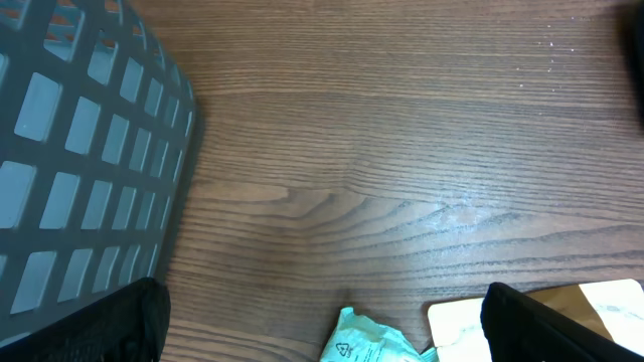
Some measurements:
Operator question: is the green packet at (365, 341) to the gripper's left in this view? no
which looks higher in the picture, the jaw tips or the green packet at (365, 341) the jaw tips
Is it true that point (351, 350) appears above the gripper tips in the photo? no
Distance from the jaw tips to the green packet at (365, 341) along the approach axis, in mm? 88 millimeters
